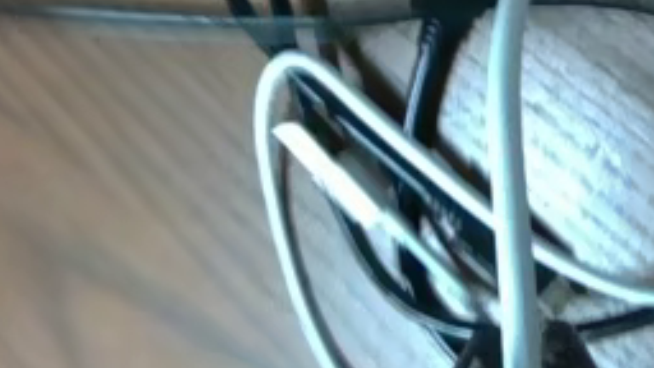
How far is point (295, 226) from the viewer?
0.208 m

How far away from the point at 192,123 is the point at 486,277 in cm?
8.6

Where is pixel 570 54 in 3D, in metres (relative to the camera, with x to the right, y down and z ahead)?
(0.047, -0.025, 0.155)

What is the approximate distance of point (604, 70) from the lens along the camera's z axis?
152 mm

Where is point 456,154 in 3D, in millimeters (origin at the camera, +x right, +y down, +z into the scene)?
(28, -6, 175)

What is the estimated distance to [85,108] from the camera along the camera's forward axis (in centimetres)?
24.0

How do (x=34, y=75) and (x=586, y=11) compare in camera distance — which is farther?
(x=34, y=75)

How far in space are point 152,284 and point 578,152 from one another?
13.1 centimetres

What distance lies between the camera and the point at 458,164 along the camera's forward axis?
0.576ft

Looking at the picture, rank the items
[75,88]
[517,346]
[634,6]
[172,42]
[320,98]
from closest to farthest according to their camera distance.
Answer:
[517,346] → [634,6] → [320,98] → [172,42] → [75,88]

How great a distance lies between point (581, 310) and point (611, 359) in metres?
0.012

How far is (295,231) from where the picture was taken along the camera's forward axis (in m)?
0.209

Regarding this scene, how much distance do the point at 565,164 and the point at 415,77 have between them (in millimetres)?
37

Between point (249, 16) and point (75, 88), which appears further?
point (75, 88)

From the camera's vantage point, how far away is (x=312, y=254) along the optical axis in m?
0.207

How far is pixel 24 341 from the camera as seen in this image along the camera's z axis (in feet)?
0.934

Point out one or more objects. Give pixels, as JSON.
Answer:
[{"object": "white cable", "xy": [507, 144]}]

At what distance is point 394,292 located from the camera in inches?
7.55
